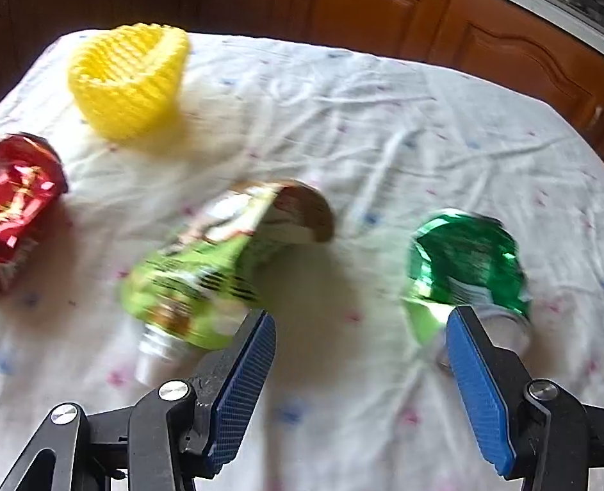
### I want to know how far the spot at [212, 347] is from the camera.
approximately 16.4 cm

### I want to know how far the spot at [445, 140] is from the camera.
approximately 33.1 cm

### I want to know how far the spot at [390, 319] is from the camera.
approximately 20.6 cm

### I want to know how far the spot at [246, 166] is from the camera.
approximately 26.5 cm

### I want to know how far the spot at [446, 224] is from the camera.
approximately 20.4 cm

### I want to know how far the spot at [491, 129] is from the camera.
approximately 36.0 cm

